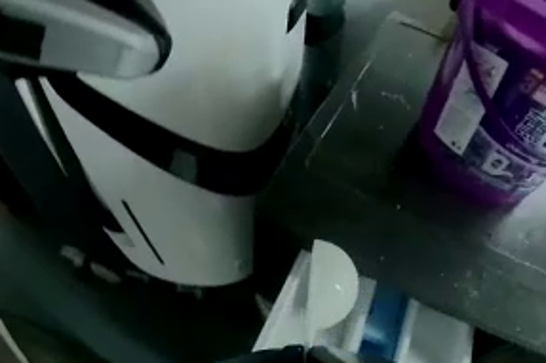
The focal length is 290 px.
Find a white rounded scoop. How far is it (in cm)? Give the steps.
Location: (330, 268)
Opposite edges: (306, 292), (355, 297)
Span in pixels = √((355 - 306)² + (297 - 292)²) = 49 px
Real span ≈ 2.4 cm
Depth = focal length · real span / span in pixels = 290 · 2.4 / 49 = 14.2 cm
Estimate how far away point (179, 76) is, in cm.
32.8
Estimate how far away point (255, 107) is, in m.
0.436
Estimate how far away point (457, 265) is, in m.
0.191
